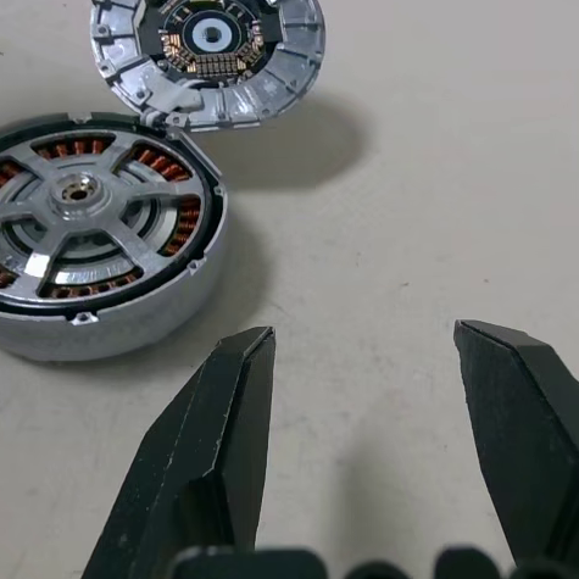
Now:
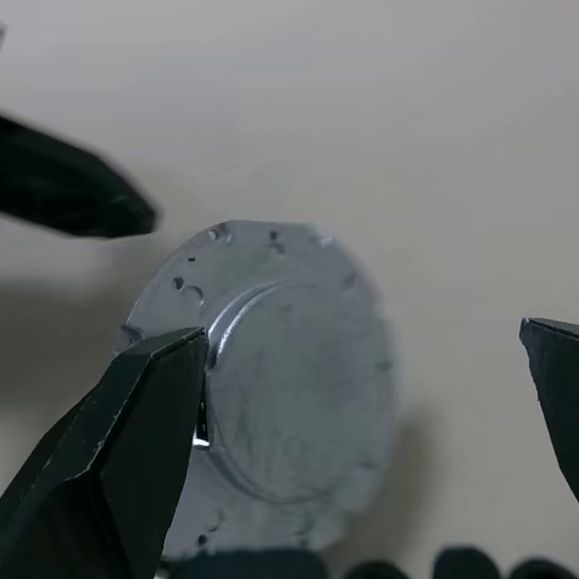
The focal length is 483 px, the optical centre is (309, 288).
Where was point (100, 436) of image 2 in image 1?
on the gripper
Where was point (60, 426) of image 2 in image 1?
on the gripper
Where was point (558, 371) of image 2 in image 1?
on the gripper
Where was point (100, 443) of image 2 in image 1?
on the gripper
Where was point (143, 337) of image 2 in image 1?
on the gripper
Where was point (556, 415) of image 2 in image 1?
on the gripper
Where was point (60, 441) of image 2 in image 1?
on the gripper
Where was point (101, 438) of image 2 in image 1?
on the gripper
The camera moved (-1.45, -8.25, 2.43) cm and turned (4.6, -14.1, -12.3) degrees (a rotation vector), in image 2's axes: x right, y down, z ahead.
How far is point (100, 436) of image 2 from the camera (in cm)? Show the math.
Match in image 1: it moves with the camera, so can't triangulate
Depth ≈ 6.2 cm
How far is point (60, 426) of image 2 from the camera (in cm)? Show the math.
Match in image 1: it moves with the camera, so can't triangulate
Depth ≈ 6.5 cm
